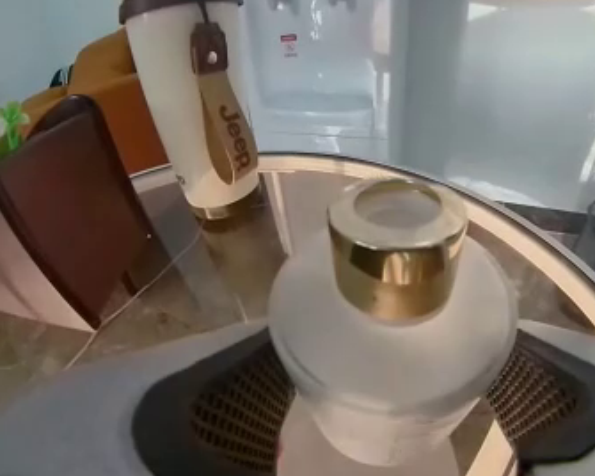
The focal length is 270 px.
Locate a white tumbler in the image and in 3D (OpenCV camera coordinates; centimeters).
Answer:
(199,112), at (-6.9, -8.0, 17.1)

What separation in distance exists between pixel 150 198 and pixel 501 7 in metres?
0.796

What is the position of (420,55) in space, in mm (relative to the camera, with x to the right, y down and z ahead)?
(292, -471, 537)

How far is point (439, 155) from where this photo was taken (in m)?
0.691

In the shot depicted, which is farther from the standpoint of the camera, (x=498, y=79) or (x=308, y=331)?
(x=498, y=79)

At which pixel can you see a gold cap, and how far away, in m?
[396,247], 0.054 m

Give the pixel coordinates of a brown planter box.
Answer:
(52, 230)

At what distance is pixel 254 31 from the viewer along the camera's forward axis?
16.79 inches

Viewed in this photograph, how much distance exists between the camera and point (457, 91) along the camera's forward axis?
1.794ft

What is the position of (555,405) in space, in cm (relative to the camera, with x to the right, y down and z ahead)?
(7.2, 5.8, 5.3)

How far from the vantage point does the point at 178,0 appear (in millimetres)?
127

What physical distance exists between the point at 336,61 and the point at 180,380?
0.502m

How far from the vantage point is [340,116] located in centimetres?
44.1

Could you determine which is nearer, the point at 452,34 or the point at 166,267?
the point at 166,267

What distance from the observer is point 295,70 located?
0.464 metres

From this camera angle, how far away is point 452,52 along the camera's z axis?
49.0 centimetres

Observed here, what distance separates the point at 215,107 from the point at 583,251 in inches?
28.63

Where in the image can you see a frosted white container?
(389, 336)

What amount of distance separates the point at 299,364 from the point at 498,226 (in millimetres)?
198

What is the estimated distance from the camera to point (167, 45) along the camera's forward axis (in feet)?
0.471

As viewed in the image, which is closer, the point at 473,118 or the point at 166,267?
the point at 166,267
